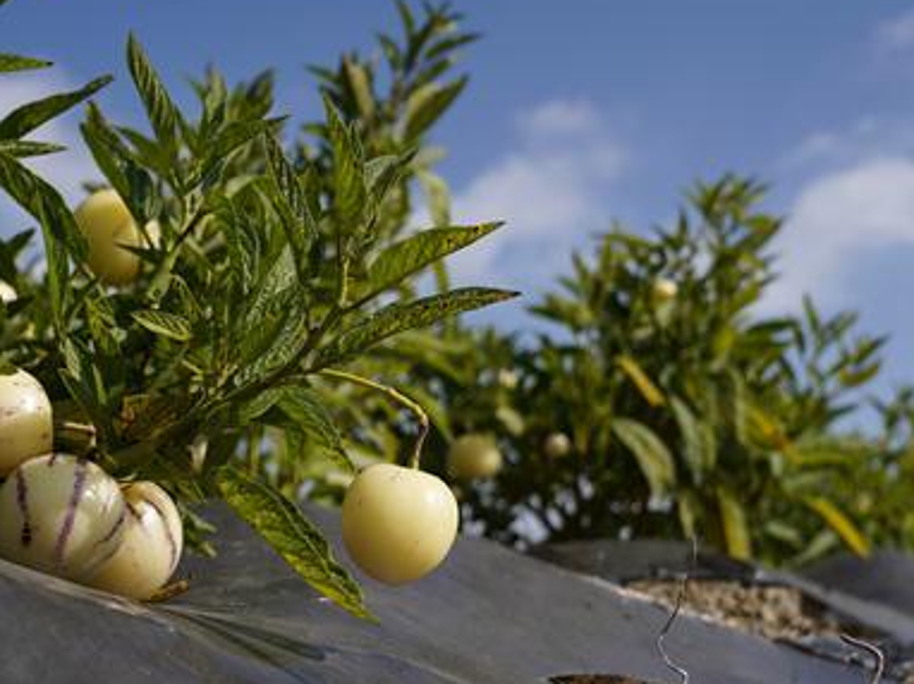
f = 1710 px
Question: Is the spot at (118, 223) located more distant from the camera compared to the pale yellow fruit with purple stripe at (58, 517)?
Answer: Yep

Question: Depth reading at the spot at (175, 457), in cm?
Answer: 99.7 centimetres

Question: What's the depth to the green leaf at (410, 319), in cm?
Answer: 88.0 centimetres

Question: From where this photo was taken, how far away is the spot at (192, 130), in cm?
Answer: 101.3 centimetres

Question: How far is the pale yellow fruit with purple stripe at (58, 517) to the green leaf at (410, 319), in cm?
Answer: 22.1 centimetres

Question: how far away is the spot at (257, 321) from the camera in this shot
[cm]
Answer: 91.4 centimetres

